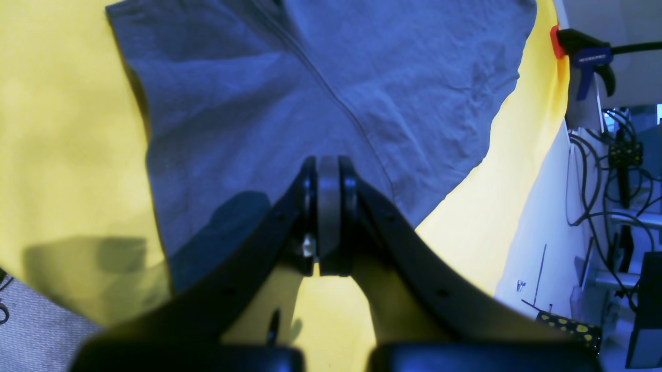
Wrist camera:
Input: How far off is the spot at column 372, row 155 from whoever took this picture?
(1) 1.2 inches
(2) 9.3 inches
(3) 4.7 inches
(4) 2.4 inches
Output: 2
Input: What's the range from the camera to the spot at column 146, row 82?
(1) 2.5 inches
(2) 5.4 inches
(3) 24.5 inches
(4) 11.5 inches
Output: 2
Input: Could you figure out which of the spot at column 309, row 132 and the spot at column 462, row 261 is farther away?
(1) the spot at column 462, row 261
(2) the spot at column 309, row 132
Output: 1
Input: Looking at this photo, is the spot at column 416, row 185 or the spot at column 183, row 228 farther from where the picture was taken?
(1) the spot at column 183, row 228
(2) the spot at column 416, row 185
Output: 2
